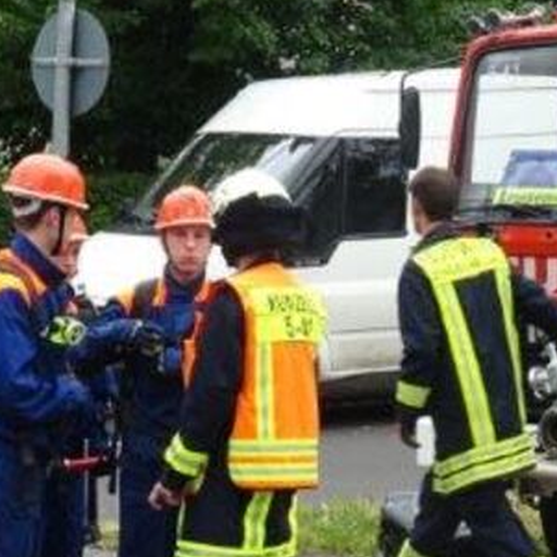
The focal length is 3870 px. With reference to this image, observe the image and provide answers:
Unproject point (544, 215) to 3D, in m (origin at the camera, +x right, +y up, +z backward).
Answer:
(1.08, 0.26, -15.69)

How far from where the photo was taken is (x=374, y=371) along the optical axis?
27843 mm

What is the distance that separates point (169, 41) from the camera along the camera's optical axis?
1373 inches

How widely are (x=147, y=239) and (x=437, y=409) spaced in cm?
1284

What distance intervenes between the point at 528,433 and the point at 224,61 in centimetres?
1930

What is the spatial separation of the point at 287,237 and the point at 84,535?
1.53 metres

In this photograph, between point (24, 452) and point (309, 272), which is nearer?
point (24, 452)

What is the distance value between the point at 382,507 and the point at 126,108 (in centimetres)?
1717

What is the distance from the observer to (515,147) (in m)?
16.2

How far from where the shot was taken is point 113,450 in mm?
12303

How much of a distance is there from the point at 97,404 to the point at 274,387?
1.03m

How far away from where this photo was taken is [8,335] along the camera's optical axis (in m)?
11.1

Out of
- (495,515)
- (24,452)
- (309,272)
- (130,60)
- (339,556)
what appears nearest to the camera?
(24,452)

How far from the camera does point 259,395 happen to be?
11254 mm

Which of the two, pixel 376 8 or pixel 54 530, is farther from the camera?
pixel 376 8

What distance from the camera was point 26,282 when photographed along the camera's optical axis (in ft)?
37.0

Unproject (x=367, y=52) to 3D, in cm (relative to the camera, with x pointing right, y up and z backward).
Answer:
(80, 203, -3489)

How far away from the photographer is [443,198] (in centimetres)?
1429

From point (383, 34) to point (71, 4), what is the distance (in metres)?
11.5

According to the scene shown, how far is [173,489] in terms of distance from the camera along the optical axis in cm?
1123

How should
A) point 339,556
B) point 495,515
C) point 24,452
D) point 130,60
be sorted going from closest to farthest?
1. point 24,452
2. point 495,515
3. point 339,556
4. point 130,60

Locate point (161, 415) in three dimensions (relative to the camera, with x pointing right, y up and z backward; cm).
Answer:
(-36, -43, -1207)
